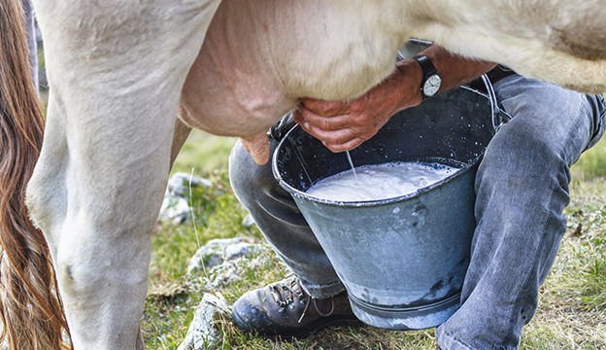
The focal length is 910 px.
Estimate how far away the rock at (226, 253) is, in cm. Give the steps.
Edges: (186, 268), (257, 244)
Real span ~ 31.0 cm
Span in pixels = sqrt((257 - 186)**2 + (268 - 244)**2) = 75 px
Distance = focal length * real span / span in pixels = 910 * 31.0 / 75 = 376.1 cm
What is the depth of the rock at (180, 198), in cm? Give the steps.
Edges: (192, 174), (177, 224)
Real span ~ 28.9 cm
Span in pixels = sqrt((192 - 177)**2 + (224 - 174)**2) = 52 px
Distance = focal length * real span / span in pixels = 910 * 28.9 / 52 = 505.8 cm
